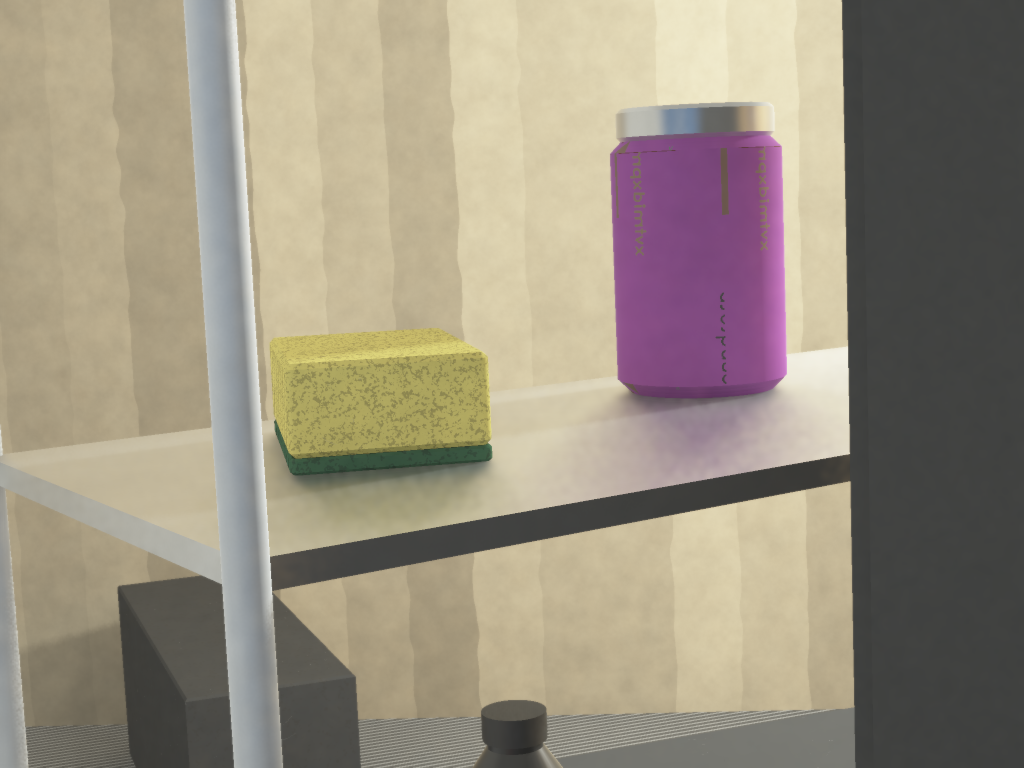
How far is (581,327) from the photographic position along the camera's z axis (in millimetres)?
3435

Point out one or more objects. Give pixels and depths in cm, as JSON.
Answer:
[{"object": "sponge", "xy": [379, 400], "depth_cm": 58.8}]

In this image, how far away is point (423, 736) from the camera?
344.4 cm

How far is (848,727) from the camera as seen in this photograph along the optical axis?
47.04 inches

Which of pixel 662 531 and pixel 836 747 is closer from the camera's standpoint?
pixel 836 747

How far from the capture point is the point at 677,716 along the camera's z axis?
3.501 m

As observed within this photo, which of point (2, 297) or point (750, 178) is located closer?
point (750, 178)

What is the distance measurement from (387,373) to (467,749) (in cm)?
286.7

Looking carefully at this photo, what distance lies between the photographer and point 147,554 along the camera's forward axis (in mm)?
3555

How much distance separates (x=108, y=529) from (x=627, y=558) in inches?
117.54

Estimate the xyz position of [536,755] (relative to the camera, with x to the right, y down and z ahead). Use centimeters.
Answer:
(1.1, 16.7, 74.1)

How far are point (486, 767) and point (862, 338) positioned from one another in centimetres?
42.9

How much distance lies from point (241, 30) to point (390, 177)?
0.431m

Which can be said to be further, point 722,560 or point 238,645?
point 722,560

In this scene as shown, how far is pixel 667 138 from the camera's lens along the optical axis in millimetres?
729

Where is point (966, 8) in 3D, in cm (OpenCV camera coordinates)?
(9.2, -7.6, 33.1)

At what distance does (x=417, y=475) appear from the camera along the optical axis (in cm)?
57.6

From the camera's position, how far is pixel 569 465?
0.583 m
